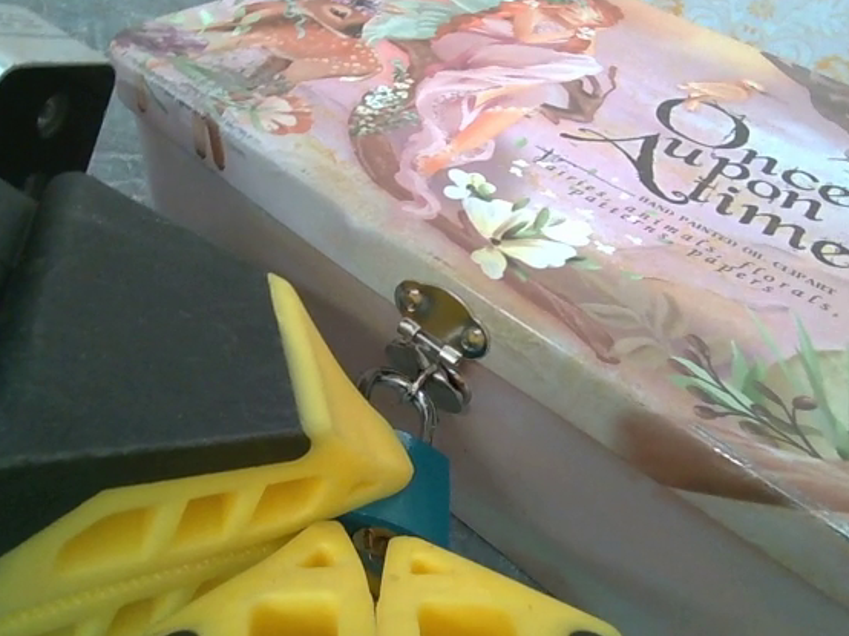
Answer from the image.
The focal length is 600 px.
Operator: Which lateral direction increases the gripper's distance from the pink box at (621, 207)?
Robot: Left
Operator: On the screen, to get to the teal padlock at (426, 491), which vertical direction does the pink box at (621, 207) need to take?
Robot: Down
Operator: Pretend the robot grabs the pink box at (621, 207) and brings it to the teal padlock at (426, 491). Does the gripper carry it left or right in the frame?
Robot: Left
